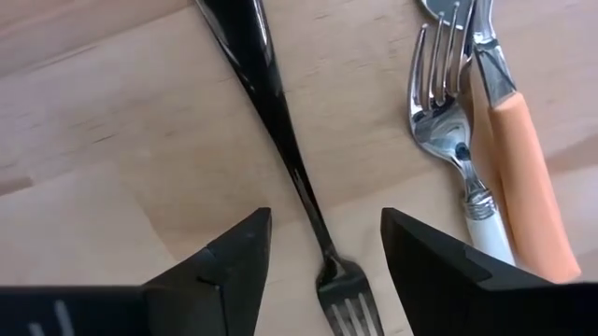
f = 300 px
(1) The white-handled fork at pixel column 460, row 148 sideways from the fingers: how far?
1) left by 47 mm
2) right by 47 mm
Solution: 2
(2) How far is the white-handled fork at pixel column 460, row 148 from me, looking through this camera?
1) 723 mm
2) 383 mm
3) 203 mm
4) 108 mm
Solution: 4
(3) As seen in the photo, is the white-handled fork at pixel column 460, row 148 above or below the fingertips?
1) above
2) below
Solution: 1
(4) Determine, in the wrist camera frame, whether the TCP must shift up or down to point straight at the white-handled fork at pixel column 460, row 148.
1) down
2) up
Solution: 2
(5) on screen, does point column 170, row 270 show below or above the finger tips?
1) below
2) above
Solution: 1
